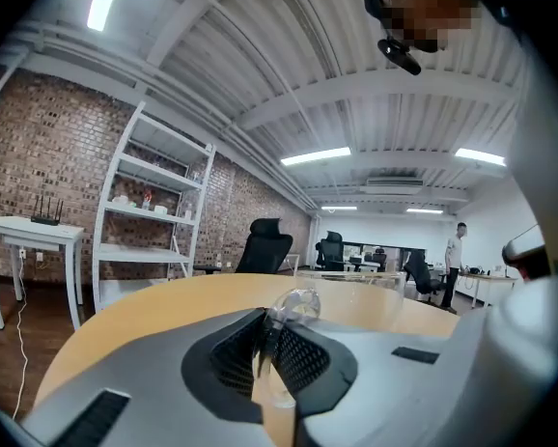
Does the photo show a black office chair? yes
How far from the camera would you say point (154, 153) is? 1.41 m
